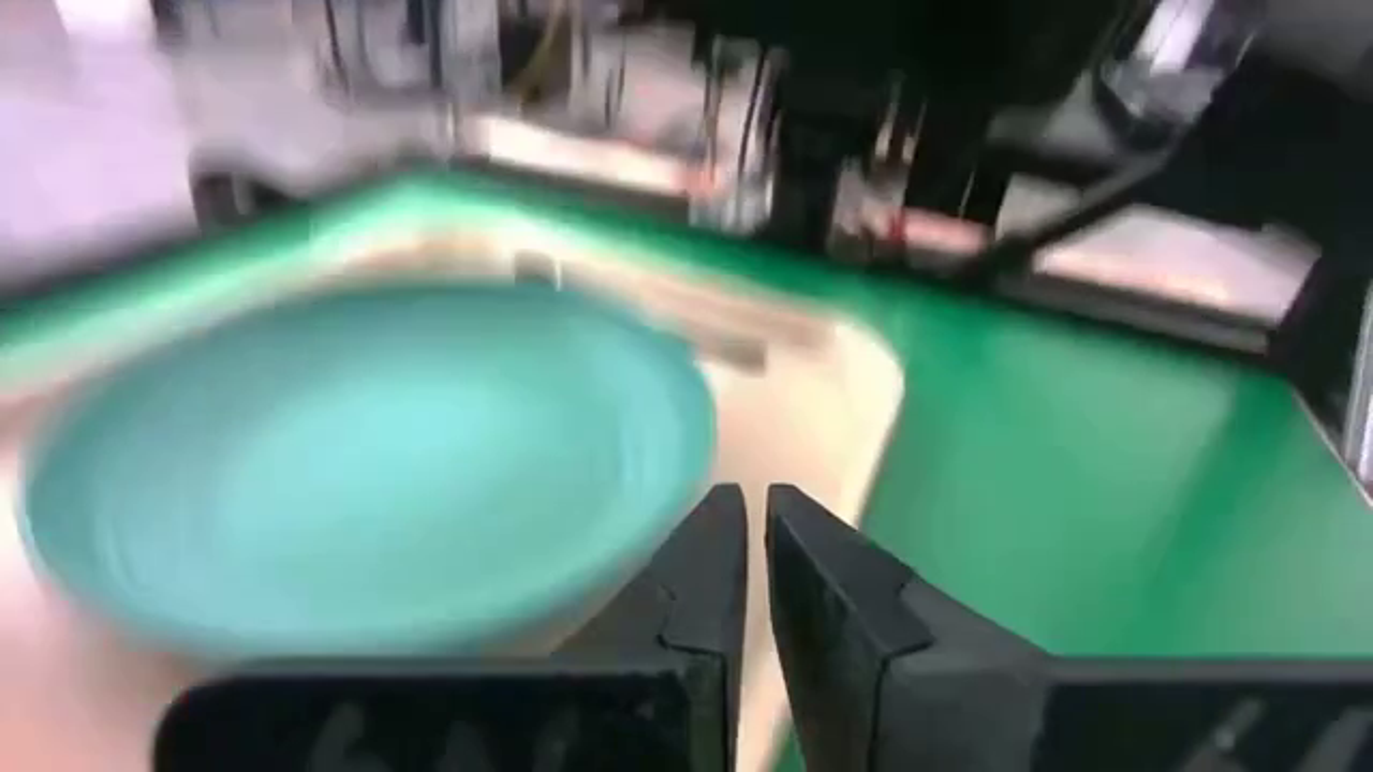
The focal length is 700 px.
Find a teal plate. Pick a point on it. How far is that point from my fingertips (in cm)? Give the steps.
Where the fingertips would meet: pixel (757, 513), depth: about 11.0 cm
Teal plate: pixel (367, 464), depth: about 31.3 cm
Ahead = object depth - fingertip depth = 31.3 - 11.0 = 20.3 cm
Right of the fingertips: about -15.7 cm
Down from the fingertips: about 1.4 cm
Straight-line distance = sqrt(ahead^2 + right^2 + down^2) = sqrt(20.3^2 + (-15.7)^2 + 1.4^2) = 25.7 cm
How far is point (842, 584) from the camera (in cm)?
7.1
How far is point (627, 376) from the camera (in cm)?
35.2
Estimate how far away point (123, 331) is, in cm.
39.7
